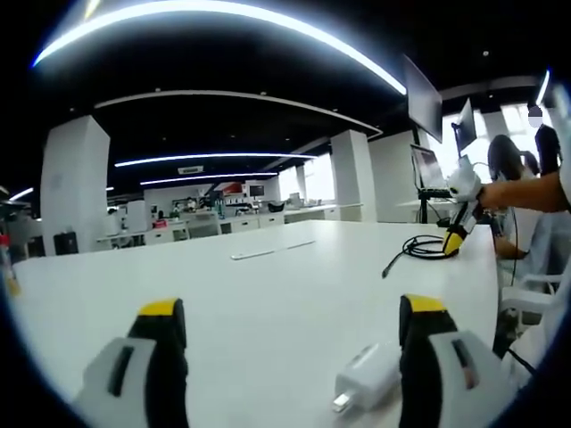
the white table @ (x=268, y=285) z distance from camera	334 millimetres
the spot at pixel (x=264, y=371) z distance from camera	126 millimetres
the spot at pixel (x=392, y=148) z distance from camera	4473 millimetres
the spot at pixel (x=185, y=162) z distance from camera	5076 millimetres
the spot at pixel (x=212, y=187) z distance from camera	6045 millimetres
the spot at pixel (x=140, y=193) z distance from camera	5309 millimetres
